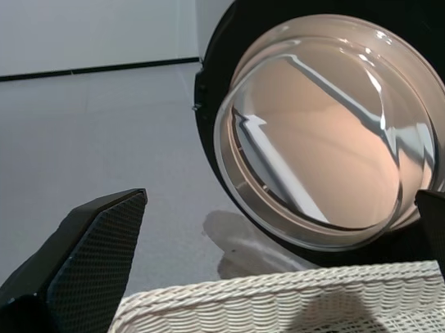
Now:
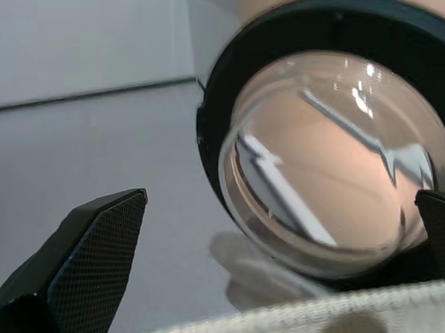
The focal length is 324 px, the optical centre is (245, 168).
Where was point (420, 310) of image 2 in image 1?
[411, 285]
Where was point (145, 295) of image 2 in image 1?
[136, 267]
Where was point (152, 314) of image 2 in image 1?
[142, 286]
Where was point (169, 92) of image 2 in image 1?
[171, 70]
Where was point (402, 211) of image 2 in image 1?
[401, 186]
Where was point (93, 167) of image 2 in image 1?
[90, 140]
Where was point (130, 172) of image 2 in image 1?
[128, 146]
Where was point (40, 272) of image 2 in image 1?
on the gripper
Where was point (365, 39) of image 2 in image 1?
[374, 0]
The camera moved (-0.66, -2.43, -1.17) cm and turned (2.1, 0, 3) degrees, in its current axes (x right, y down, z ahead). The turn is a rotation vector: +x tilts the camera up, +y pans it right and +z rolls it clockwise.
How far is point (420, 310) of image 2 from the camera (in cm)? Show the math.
Same point in image 1: (411, 285)
Lens distortion: small
Without the rotation = (411, 285) rotated by (-2.1, 0, -3) degrees = (420, 290)
Disparity in y = 290 - 310 = -20 px
Pixels from centre = 290 - 168 = 122 px
Depth = (focal length * move down - pixels from centre * move ahead) / disparity = (324 * (-2.43) - 122 * (-1.17)) / (-20) = (-787.32 - (-142.74)) / (-20) = -644.58 / (-20) = 32.2 cm
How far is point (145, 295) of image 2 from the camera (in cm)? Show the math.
Same point in image 1: (136, 267)
Lens distortion: small
Without the rotation = (136, 267) rotated by (-2.1, 0, -3) degrees = (140, 286)
Disparity in y = 286 - 295 = -9 px, too small to triangulate
Estimated depth ≈ 70.5 cm
